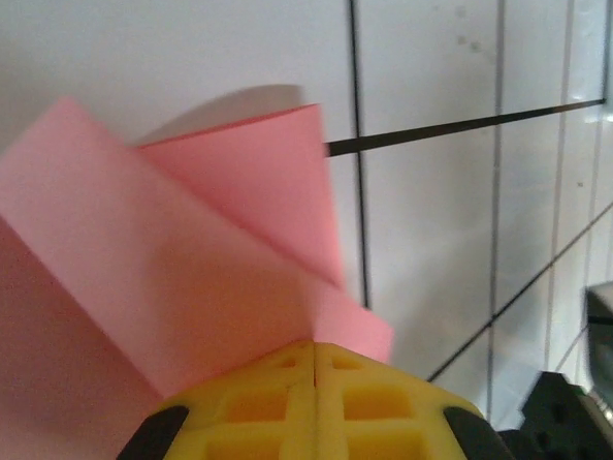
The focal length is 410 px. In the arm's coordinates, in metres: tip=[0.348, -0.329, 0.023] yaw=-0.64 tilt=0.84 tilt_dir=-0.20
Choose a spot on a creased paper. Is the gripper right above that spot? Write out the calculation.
Creased paper: pixel (182, 253)
Spot straight below the gripper: (271, 344)
Gap right in the picture ≈ -0.026 m
Gap up in the picture ≈ 0.029 m
Picture right, in the arm's axes = (cos(yaw), sin(yaw)) = (cos(-0.64), sin(-0.64)) = (0.802, -0.597)
Picture up, in the arm's axes = (-sin(yaw), cos(yaw)) = (0.597, 0.802)
Move = gap right * picture right + gap up * picture up = -0.026 * (0.802, -0.597) + 0.029 * (0.597, 0.802) = (-0.004, 0.039) m
New position = tip + move = (0.348, -0.329) + (-0.004, 0.039) = (0.344, -0.290) m
Length of the move = sqrt((-0.004)^2 + 0.039^2) = 0.039 m
Lined up (within 0.02 m)? 0.039 >= 0.02, so no
